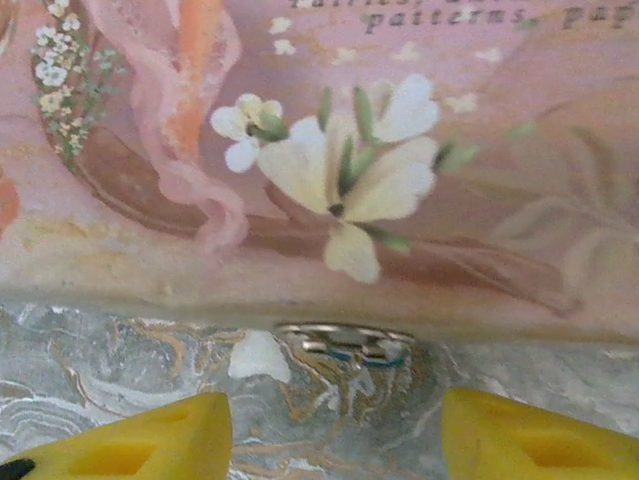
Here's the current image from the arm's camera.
closer one? point (x=392, y=406) / point (x=355, y=58)
Format: JSON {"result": "point (x=355, y=58)"}
How far away from the viewer does the padlock @ (x=349, y=340) sit? (Unit: millimetres) Format: JSON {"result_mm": 72}
What's the distance between the pink box @ (x=330, y=141) and the padlock @ (x=349, y=340)? (Unit: millimetres) Format: JSON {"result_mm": 32}
In this picture, how far from the camera is the pink box @ (x=330, y=141)? (Unit: millimetres) Format: JSON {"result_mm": 69}
What's the range from the camera to point (x=219, y=25)? (Unit: millimetres) Format: JSON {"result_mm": 76}
please estimate depth for point (x=216, y=66)
(Unit: millimetres) Format: JSON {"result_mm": 74}
